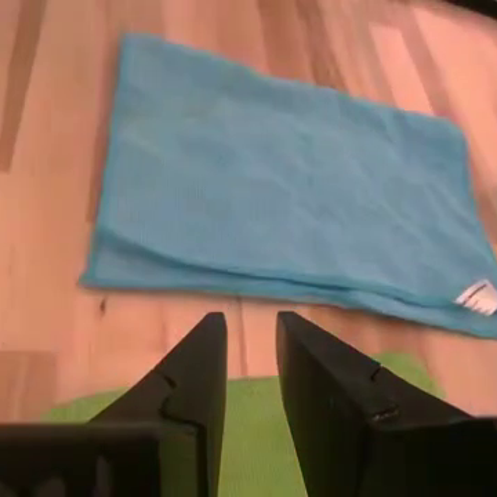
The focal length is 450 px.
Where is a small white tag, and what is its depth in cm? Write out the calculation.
Position in the image: (479, 297)
Endpoints: (468, 287), (491, 314)
Apparent size = sqrt((491 - 468)^2 + (314 - 287)^2) = 35 px
Physical size ≈ 2.3 cm
Distance from the camera = focal length * physical size / apparent size = 450 * 2.3 / 35 = 29.6 cm
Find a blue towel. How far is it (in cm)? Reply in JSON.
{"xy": [286, 193], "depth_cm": 30.5}
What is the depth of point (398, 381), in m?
0.07
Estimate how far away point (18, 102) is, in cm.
27.7
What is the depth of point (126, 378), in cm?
21.5
